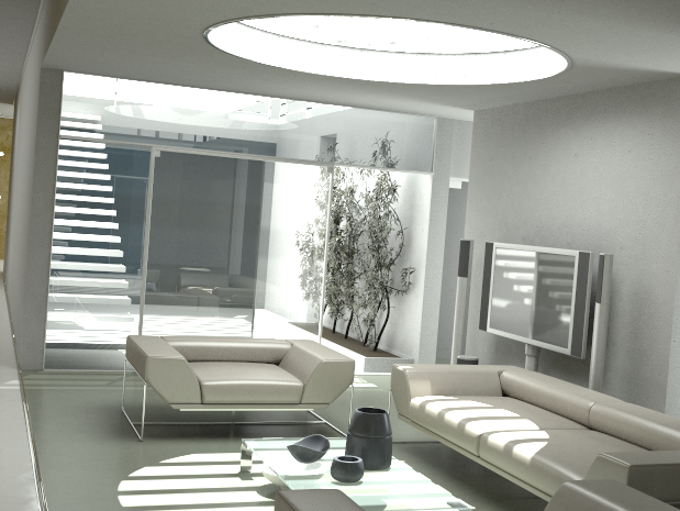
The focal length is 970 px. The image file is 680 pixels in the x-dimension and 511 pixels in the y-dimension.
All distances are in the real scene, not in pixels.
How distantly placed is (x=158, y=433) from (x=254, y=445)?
125cm

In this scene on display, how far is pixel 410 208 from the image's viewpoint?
1060cm

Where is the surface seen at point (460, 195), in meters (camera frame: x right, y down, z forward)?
(1.30, -0.65, 10.43)

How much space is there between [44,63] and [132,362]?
2.98m

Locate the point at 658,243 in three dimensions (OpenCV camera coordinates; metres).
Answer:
(2.18, -0.08, 6.58)

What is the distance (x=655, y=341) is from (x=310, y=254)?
4000 mm

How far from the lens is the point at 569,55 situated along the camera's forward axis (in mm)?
6041

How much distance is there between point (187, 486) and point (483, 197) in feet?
14.8

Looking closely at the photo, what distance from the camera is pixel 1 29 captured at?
1052 centimetres

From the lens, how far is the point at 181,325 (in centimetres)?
929

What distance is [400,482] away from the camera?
5.16m

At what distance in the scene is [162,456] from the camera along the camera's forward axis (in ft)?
20.2

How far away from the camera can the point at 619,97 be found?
7.10 meters

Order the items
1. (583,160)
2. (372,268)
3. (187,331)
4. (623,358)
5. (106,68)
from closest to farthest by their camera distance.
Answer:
1. (623,358)
2. (583,160)
3. (106,68)
4. (187,331)
5. (372,268)

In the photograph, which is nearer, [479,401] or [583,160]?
[479,401]

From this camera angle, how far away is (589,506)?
12.3 ft

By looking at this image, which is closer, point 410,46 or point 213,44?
point 213,44

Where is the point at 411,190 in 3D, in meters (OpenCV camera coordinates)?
(0.78, -0.71, 10.60)

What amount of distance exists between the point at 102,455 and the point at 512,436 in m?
2.53

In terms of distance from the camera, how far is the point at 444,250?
10409 millimetres

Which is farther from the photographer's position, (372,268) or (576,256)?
(372,268)

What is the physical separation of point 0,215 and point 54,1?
16841 mm

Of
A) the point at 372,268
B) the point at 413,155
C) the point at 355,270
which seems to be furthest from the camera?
the point at 355,270
